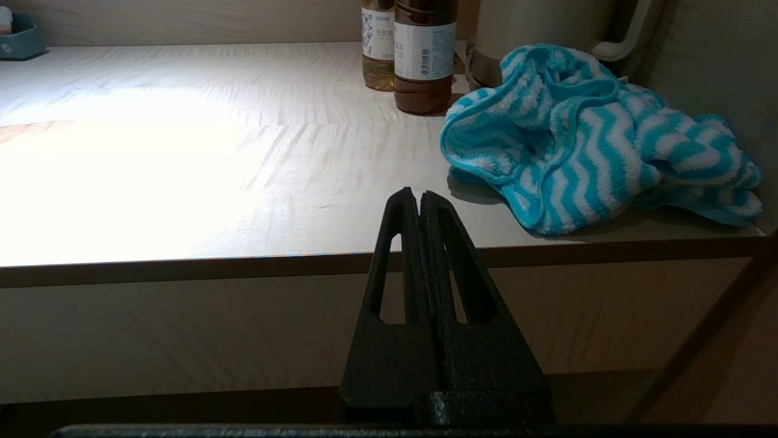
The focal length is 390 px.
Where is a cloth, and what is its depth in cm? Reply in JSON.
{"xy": [568, 137], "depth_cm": 29.3}
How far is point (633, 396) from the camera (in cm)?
42.3
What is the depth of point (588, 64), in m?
0.31
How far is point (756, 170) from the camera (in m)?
0.26
